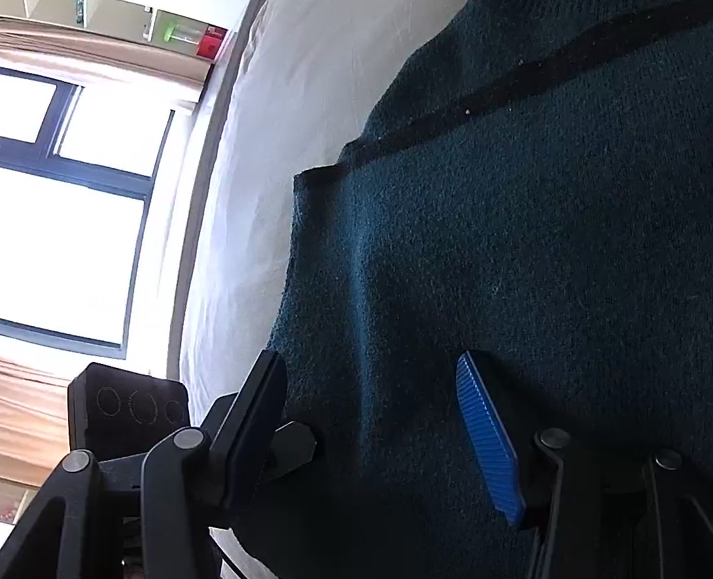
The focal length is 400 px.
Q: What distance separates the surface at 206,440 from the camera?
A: 7.5 centimetres.
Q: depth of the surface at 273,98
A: 42.3 centimetres.
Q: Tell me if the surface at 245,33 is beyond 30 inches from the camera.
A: Yes.
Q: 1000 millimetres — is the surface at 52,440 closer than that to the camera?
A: No.
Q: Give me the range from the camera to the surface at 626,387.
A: 8.5 centimetres.
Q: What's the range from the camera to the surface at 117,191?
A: 223.3 centimetres.
